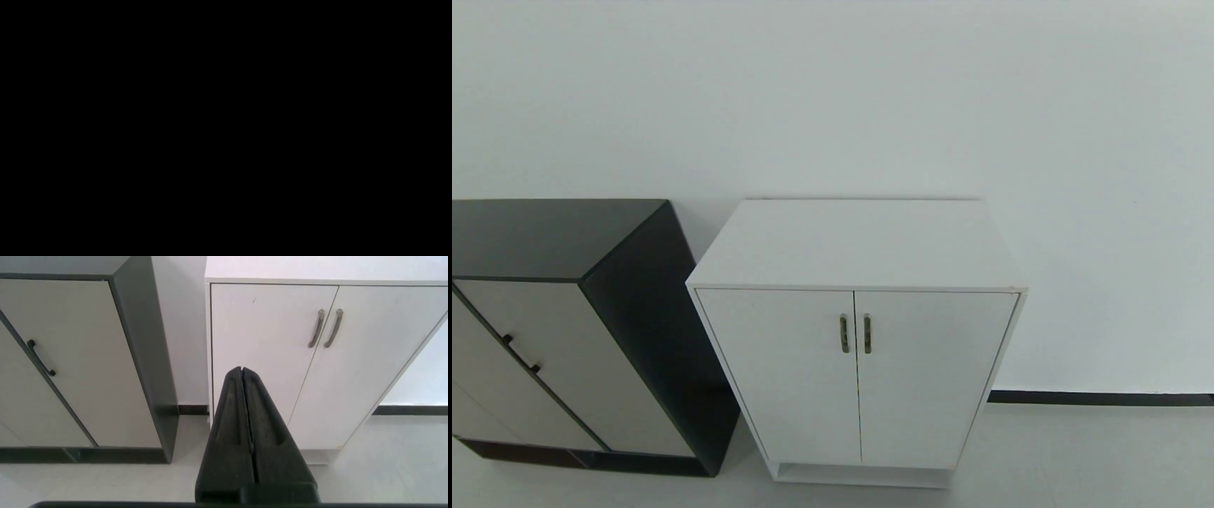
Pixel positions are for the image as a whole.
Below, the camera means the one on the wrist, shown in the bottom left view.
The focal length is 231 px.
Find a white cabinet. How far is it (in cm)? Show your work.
Position in the image: (308, 354)
Opposite edges: (209, 352), (418, 352)
Size in pixels = 418 - 209 = 209 px
Real size ≈ 47.9 cm
Depth = focal length × real size / size in pixels = 231 × 47.9 / 209 = 52.9 cm
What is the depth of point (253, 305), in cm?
43.6
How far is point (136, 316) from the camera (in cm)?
50.9
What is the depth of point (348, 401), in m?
0.652
